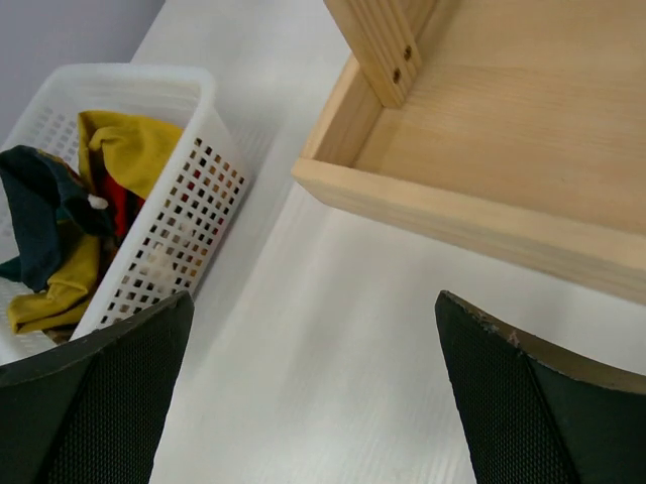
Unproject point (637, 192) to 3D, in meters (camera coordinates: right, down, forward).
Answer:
(0.174, -0.029, 0.216)

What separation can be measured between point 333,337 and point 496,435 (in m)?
0.18

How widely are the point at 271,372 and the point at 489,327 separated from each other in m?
0.22

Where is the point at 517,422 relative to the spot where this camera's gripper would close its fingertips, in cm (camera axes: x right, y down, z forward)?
(4.9, 2.1, -5.8)

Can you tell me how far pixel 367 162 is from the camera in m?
0.32

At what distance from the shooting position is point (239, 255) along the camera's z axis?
14.04 inches

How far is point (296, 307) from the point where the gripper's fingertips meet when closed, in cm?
16.0

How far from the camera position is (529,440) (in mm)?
85

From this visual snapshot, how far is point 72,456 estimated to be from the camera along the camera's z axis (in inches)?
3.03

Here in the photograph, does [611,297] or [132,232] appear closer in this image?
[611,297]

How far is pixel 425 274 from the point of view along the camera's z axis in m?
0.26

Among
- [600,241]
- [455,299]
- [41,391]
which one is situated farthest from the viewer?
[600,241]

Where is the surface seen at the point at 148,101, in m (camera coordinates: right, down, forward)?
(-0.170, -0.141, 0.384)

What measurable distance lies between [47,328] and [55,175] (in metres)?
0.13

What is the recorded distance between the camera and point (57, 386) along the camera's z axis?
7.2 centimetres

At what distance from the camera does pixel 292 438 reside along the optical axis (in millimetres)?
269

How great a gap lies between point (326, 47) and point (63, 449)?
0.41 meters

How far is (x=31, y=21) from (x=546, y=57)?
2.283 feet

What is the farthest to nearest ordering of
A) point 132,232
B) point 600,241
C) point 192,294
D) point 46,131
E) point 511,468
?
point 46,131
point 192,294
point 132,232
point 600,241
point 511,468

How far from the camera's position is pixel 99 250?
389 mm

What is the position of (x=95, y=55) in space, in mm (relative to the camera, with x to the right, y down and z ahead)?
(-382, -318, 656)

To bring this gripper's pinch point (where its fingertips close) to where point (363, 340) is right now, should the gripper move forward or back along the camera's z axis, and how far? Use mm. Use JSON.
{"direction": "forward", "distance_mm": 120}

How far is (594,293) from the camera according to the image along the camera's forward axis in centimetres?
21.2

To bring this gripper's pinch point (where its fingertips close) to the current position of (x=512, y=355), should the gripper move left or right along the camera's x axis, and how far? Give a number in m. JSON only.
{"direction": "right", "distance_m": 0.048}

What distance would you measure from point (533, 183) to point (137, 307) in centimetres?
29.3

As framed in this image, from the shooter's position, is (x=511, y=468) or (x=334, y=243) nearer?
(x=511, y=468)
